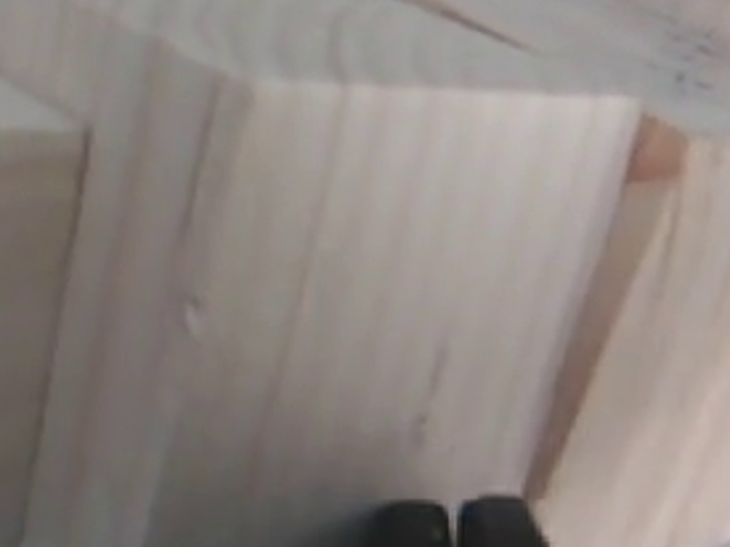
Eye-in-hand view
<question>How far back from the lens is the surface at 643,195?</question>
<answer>5 inches</answer>
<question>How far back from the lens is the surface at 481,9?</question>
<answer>6 inches</answer>
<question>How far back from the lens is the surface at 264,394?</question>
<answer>4 inches</answer>
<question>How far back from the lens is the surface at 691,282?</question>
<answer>5 inches</answer>
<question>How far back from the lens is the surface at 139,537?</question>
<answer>4 inches</answer>
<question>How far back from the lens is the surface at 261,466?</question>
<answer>4 inches</answer>
